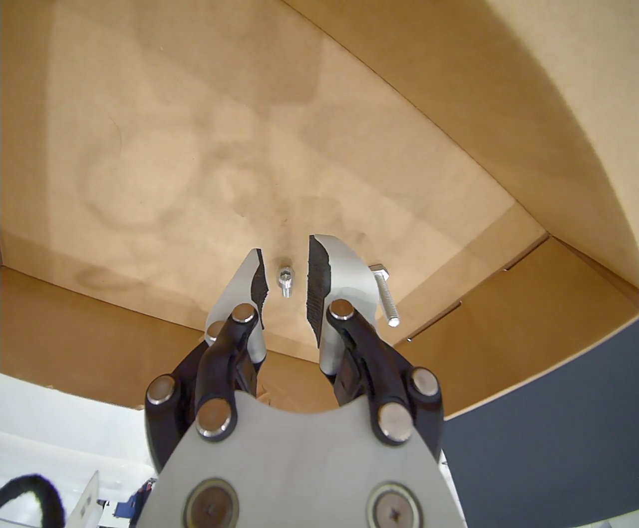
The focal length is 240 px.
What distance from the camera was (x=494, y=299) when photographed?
0.159 metres

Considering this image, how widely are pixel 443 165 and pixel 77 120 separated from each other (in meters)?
0.171

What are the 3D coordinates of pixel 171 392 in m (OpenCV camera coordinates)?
(-0.038, 0.038, 0.065)

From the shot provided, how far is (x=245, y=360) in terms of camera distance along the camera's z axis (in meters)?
0.078

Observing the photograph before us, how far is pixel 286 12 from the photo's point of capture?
0.264 ft

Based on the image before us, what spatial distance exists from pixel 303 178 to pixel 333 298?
6.2cm

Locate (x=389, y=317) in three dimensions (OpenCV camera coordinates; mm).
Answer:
(44, 34, 131)

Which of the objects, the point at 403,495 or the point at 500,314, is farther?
the point at 500,314

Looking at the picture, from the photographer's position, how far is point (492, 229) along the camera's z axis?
14.1cm

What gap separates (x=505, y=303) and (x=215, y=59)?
0.208 metres

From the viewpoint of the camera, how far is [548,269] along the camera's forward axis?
13.7cm

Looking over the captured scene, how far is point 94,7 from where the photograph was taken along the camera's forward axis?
0.076 metres

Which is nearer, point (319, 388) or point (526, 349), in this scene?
point (526, 349)

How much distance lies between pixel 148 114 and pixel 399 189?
4.76 inches

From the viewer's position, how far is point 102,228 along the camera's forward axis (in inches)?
5.26

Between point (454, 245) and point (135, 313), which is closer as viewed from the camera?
point (454, 245)

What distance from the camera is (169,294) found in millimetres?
167

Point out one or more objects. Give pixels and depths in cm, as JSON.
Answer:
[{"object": "short socket-head bolt", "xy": [286, 281], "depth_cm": 15.2}, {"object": "longer bolt", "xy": [386, 294], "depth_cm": 14.2}, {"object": "box floor", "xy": [199, 149], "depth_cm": 11.0}]
